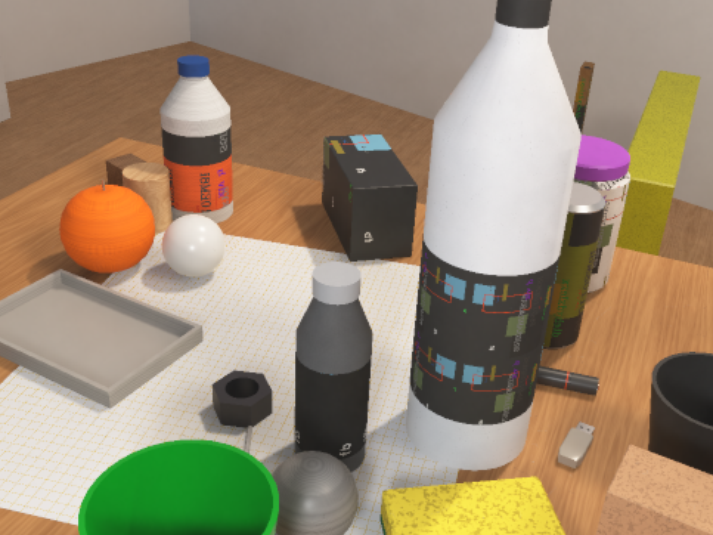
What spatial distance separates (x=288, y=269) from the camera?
819mm

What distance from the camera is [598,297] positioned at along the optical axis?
2.626ft

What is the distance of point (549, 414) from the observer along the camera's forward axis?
0.650 m

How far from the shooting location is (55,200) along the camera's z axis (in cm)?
92.4

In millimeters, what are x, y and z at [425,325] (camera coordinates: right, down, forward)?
(45, 38, 564)

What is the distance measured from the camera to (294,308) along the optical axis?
0.762m

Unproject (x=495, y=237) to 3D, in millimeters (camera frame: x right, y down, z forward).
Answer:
(81, -18, 504)

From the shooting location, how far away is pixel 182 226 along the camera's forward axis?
770mm

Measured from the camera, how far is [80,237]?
29.72 inches

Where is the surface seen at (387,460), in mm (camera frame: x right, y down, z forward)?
(22, 133, 599)

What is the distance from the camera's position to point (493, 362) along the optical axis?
0.549 meters

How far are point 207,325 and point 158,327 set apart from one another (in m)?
0.040

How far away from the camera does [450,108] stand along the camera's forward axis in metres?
0.501
